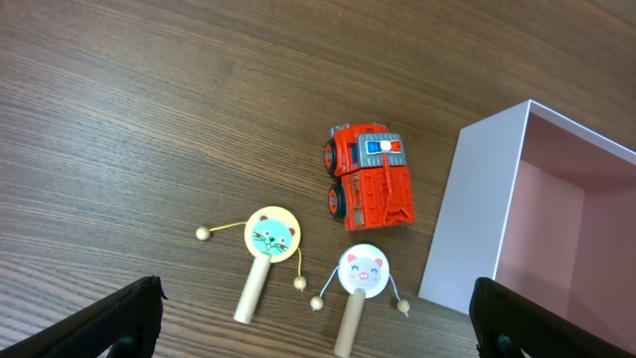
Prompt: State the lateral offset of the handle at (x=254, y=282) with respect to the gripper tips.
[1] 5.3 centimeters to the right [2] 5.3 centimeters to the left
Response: 2

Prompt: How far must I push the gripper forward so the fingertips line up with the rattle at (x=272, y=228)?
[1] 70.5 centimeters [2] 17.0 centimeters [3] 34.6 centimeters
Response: 2

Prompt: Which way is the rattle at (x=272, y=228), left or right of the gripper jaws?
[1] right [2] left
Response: 2

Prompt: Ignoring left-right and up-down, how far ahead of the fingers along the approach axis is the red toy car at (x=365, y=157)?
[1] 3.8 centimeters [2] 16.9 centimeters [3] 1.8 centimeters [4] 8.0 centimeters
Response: 2

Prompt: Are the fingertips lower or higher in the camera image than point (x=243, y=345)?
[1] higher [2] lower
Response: 1

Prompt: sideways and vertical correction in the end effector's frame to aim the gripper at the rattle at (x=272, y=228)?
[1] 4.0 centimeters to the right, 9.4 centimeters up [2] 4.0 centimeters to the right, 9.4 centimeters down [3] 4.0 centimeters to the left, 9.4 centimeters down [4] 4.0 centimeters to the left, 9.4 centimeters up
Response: 3

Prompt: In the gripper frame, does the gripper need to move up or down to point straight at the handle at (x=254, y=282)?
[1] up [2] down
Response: 2

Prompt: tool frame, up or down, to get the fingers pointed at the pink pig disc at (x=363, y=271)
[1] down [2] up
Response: 1

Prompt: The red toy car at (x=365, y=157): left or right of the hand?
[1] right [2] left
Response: 1

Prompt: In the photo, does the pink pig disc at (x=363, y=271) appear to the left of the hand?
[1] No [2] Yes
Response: 1

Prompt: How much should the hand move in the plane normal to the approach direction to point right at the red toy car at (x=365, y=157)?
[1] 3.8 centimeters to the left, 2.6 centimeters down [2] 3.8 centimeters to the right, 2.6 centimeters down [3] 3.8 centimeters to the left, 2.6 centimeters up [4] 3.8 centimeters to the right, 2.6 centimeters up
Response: 2

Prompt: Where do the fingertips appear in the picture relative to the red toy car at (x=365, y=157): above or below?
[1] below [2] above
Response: 1

